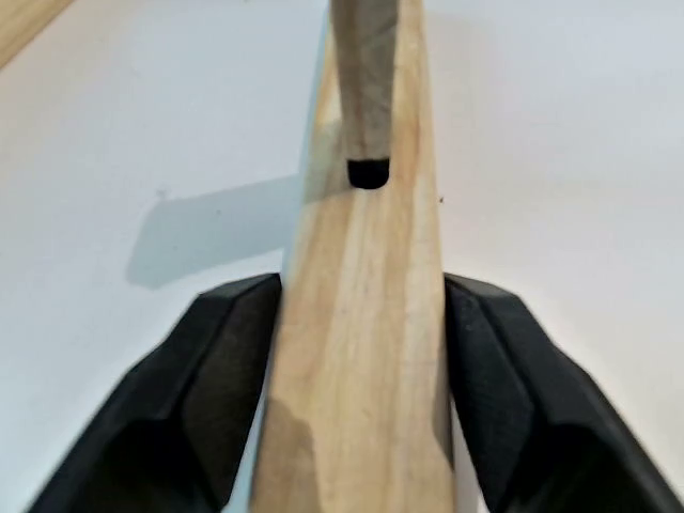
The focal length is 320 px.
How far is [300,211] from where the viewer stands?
9.6 cm

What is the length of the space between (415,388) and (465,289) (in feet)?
0.085

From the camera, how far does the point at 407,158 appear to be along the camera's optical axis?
101 mm

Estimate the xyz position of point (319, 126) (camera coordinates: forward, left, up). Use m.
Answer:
(0.111, 0.009, 0.050)

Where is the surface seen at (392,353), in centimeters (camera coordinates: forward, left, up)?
(7.8, -1.1, -1.9)

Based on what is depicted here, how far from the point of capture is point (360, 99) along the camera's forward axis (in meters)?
0.071

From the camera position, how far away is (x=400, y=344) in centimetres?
7.9

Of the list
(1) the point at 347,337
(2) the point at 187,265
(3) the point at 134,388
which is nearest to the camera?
(3) the point at 134,388

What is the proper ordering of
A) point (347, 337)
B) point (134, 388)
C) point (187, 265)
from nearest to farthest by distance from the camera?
point (134, 388) → point (347, 337) → point (187, 265)

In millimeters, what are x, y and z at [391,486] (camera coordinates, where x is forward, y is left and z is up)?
(67, -9, -44)

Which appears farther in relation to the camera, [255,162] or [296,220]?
[255,162]

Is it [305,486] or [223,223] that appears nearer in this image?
[305,486]

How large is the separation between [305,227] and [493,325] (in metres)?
0.056

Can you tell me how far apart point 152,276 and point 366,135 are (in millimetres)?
79

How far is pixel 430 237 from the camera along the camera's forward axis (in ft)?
0.296

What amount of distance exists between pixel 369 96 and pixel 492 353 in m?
0.059

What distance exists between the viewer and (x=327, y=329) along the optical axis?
0.264 feet

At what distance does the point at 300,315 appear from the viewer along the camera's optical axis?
0.273 ft

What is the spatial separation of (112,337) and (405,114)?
0.114 metres

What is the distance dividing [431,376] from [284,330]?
0.037 metres

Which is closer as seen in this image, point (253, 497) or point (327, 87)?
point (253, 497)

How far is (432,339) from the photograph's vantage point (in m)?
0.079

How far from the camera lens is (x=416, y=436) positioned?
71 millimetres
